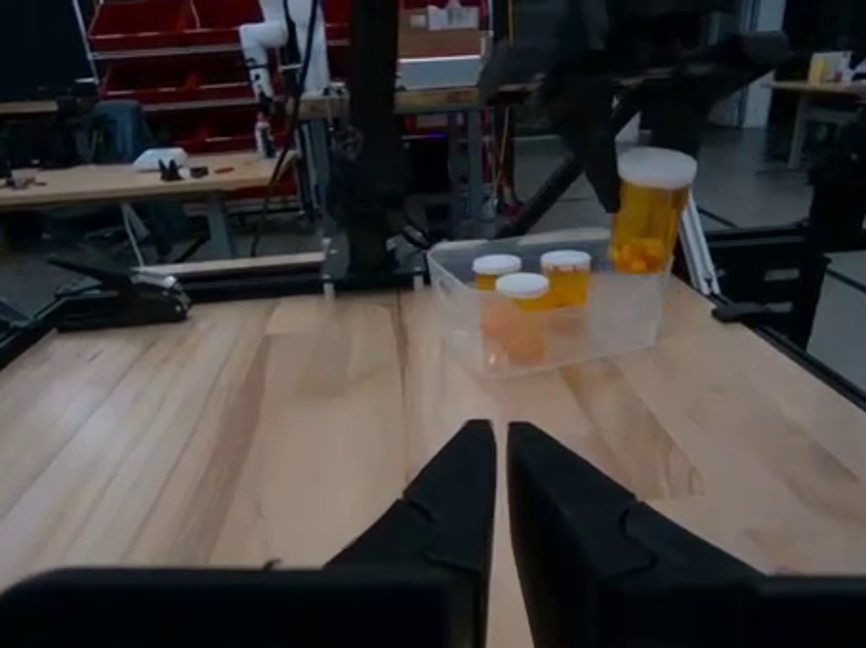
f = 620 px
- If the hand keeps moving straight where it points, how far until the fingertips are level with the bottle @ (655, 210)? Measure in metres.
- 0.293 meters
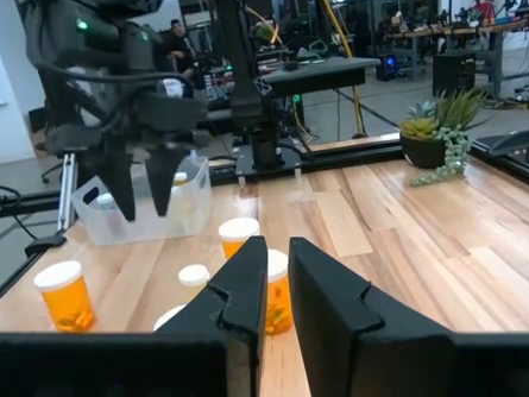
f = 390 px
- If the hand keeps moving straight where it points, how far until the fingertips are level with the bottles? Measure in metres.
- 0.222 meters
